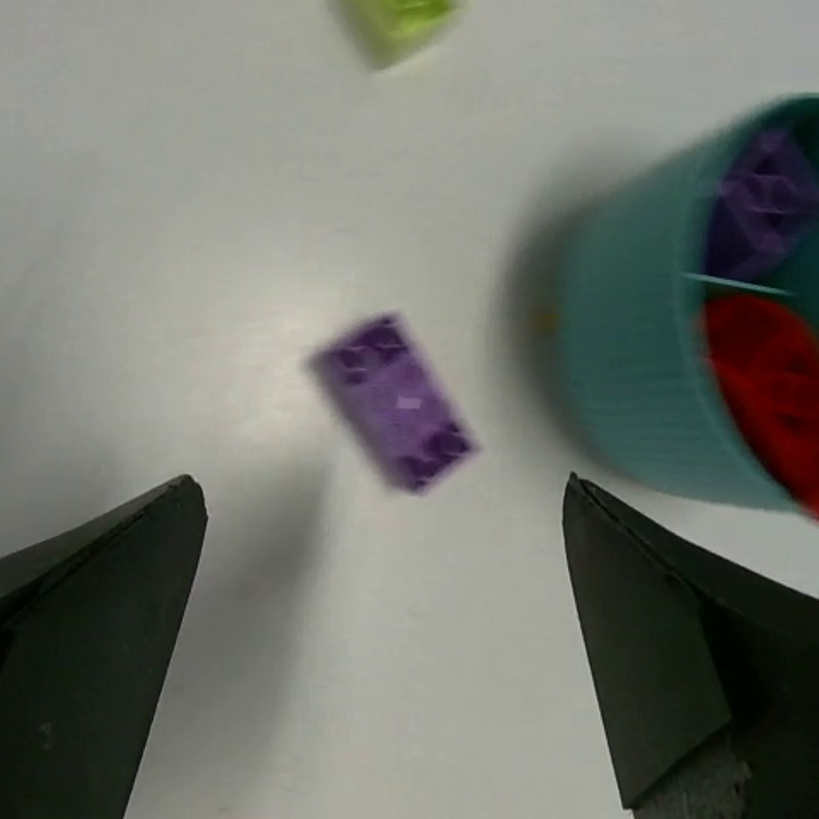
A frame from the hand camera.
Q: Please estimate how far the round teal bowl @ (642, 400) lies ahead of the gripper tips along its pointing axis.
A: about 7.3 centimetres
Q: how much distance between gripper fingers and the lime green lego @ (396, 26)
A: about 19.5 centimetres
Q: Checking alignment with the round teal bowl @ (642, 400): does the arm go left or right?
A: right
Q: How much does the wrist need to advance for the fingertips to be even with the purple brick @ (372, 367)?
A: about 8.6 centimetres
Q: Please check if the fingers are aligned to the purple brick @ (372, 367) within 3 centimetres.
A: no
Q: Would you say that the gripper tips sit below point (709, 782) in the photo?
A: no
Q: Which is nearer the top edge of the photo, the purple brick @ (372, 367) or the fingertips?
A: the purple brick @ (372, 367)
